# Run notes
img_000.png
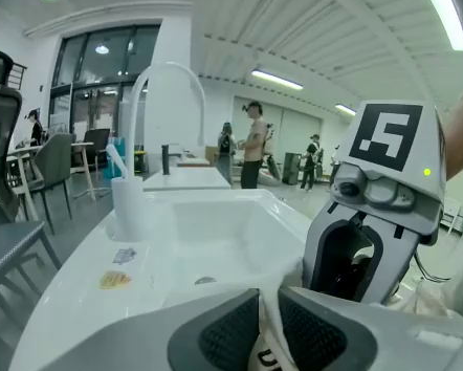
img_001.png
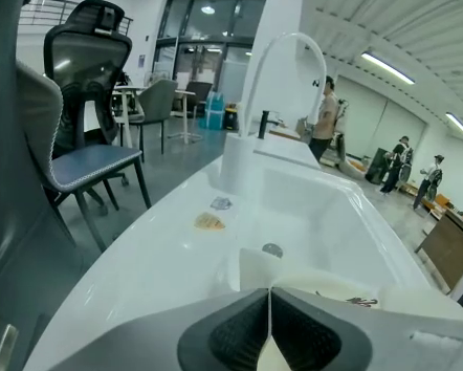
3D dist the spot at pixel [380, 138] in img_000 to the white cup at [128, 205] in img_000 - 0.343 meters
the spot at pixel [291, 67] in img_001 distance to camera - 3.561 meters
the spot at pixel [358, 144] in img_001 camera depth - 3.573 meters
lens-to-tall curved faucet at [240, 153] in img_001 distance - 0.288 meters
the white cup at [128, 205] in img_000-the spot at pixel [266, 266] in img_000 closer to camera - The white cup at [128, 205] in img_000
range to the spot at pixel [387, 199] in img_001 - 2.410 meters
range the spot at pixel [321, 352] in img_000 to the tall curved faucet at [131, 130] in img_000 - 0.363 meters
